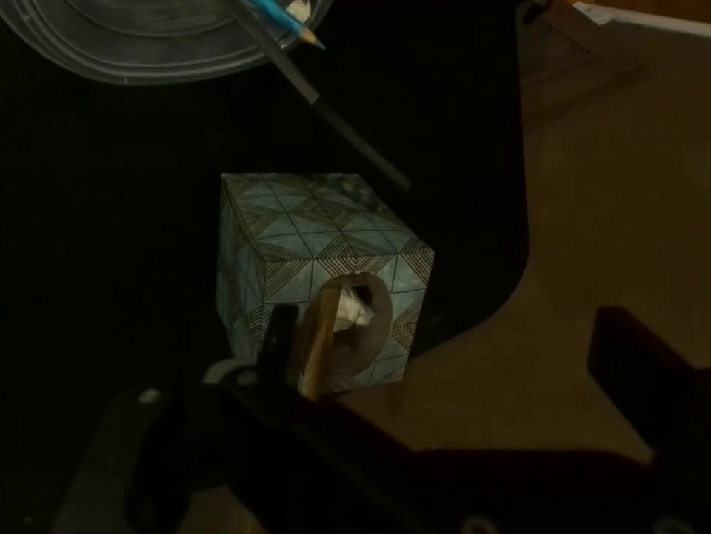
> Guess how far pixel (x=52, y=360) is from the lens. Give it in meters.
Approximately 0.423 m
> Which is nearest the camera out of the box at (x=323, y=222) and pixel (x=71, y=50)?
Pixel (x=71, y=50)
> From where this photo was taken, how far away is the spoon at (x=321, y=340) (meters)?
Approximately 0.362 m
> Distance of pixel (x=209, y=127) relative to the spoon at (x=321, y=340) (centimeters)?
Approximately 16.8 cm
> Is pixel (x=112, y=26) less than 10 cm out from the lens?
No
